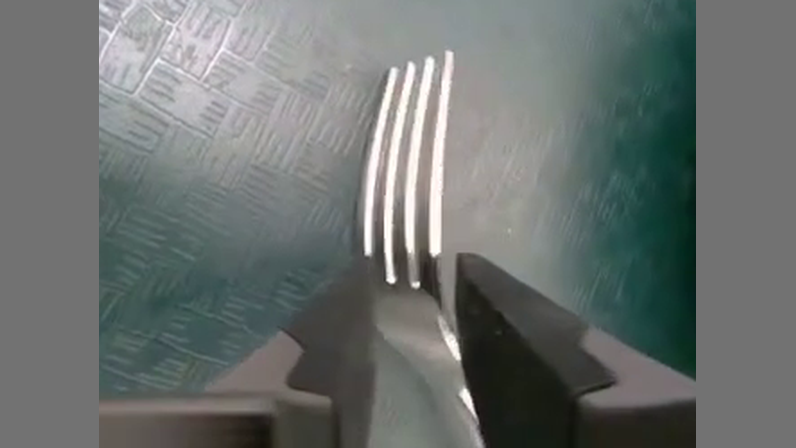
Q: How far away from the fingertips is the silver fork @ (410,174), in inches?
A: 1.0
